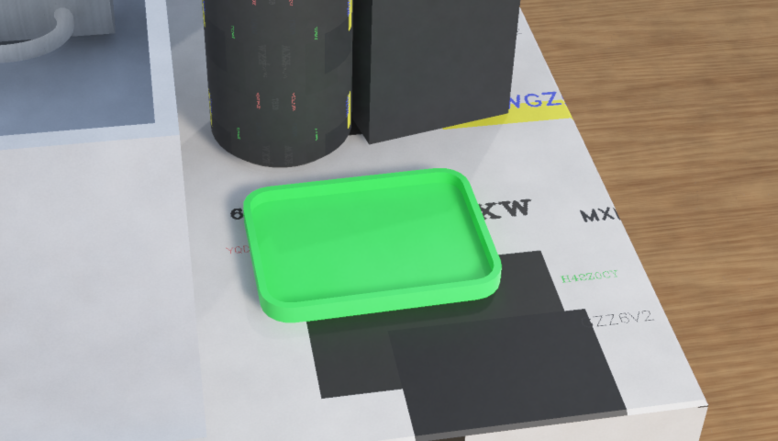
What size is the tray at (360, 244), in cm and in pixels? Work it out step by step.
True size ~ 12.3 cm
Edges: (251, 258), (487, 228)
Apparent size = sqrt((487 - 251)**2 + (258 - 228)**2) = 238 px
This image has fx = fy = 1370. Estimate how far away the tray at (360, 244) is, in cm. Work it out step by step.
Distance = focal length * true size / apparent size = 1370 * 12.3 / 238 = 70.8 cm
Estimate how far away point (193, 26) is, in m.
0.863
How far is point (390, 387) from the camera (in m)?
0.638
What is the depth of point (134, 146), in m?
0.501
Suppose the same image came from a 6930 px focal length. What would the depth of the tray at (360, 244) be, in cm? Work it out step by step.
Distance = focal length * true size / apparent size = 6930 * 12.3 / 238 = 358.1 cm
